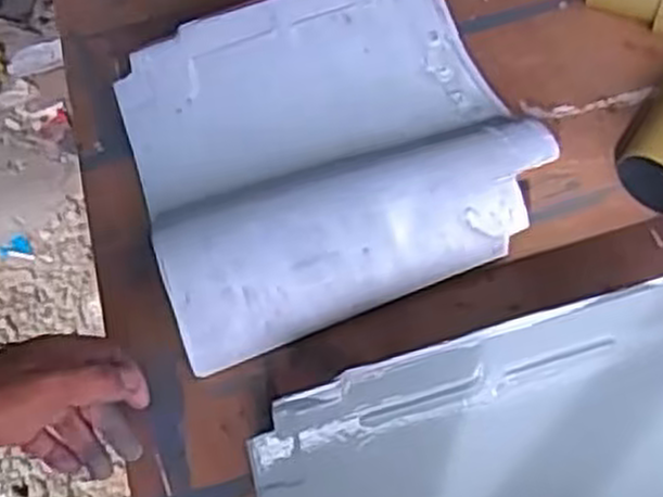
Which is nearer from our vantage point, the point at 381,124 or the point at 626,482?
the point at 626,482

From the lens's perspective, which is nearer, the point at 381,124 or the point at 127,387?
the point at 127,387

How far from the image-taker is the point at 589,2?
0.855 meters

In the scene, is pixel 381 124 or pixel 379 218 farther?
pixel 381 124

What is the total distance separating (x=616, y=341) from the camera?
57.4cm

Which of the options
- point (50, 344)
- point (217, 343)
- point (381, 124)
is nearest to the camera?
point (50, 344)

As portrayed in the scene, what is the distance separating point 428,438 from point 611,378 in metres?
0.126

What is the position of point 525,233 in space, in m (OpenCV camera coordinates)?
(0.157, -0.012, 0.702)

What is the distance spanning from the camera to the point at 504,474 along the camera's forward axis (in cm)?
56.4

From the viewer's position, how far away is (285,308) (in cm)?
64.2

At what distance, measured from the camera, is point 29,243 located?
1.708 meters

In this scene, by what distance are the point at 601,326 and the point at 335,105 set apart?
32.2 cm

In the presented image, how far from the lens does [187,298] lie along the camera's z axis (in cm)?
62.8

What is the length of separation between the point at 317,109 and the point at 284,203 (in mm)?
156

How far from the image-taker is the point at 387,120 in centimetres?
76.9

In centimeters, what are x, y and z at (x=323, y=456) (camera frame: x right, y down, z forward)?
(-0.5, 13.0, 56.5)

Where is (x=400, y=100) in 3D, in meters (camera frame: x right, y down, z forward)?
(0.063, -0.134, 0.775)

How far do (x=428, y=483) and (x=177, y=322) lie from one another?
20.6 cm

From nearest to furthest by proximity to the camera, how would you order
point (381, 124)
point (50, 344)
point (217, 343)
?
1. point (50, 344)
2. point (217, 343)
3. point (381, 124)

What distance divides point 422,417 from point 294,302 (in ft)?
0.434

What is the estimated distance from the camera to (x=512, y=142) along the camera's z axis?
26.81 inches

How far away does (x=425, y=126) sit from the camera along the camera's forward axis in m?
0.756

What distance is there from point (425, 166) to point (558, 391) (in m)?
0.198
